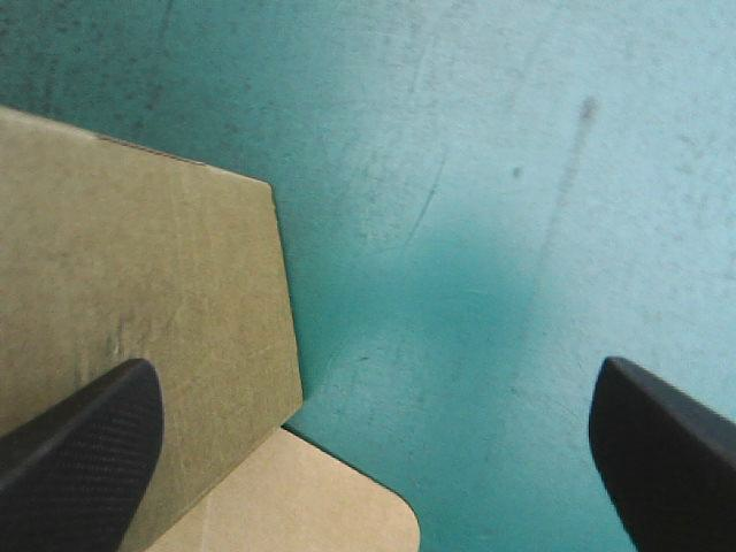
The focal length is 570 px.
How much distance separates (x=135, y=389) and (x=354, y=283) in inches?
6.11

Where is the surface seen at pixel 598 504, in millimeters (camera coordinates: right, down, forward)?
(99, 109, 246)

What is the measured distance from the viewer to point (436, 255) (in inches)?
9.94

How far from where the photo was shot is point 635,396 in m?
0.103

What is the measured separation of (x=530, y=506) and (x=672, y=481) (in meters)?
0.175

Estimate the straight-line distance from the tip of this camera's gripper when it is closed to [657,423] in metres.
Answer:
0.054

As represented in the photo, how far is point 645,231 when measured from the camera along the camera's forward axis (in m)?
0.238

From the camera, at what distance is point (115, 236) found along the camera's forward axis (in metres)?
0.134

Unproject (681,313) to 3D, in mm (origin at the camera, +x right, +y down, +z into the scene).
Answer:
(130, 27, 237)

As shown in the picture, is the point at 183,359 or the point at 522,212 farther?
the point at 522,212

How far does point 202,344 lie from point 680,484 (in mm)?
126

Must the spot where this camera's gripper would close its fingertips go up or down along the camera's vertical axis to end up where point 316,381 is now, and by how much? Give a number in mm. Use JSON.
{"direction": "down", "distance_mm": 29}

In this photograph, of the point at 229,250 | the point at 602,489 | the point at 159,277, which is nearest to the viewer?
the point at 159,277

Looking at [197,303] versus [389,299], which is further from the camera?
[389,299]

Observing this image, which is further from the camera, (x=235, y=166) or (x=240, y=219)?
(x=235, y=166)

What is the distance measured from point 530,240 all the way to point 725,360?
9.1 cm

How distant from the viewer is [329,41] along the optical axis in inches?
10.05

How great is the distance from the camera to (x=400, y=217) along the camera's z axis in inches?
10.01

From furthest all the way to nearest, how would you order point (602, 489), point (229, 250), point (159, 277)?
point (602, 489)
point (229, 250)
point (159, 277)

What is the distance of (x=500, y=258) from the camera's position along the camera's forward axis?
248 millimetres

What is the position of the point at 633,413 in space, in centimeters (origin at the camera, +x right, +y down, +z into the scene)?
(4.9, 3.0, 10.5)

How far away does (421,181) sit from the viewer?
0.252 metres

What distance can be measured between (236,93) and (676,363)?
0.225m

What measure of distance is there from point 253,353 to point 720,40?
0.221 meters

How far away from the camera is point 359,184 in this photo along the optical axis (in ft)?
0.842

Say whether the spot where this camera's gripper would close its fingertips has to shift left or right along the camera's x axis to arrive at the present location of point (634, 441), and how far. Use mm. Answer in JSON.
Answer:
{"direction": "right", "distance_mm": 47}

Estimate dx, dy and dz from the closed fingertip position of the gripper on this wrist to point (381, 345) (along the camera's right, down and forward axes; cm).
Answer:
(0.5, 1.2, 13.5)
